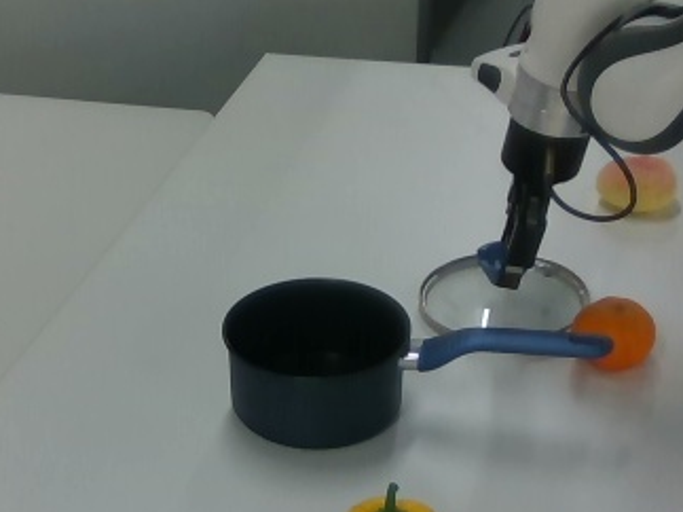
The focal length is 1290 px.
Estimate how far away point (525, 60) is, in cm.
113.6
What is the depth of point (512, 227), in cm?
123.8
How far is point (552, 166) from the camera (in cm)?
118.0
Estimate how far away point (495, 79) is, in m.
1.184
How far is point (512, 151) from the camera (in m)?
1.193
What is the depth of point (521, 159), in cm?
118.8
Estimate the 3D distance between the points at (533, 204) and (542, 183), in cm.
2.2
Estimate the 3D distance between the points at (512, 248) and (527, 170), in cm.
7.4
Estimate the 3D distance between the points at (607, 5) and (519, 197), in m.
0.215
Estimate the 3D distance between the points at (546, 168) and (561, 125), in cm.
4.9
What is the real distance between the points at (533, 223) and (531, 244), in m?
0.025
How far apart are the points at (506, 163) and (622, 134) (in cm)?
19.7
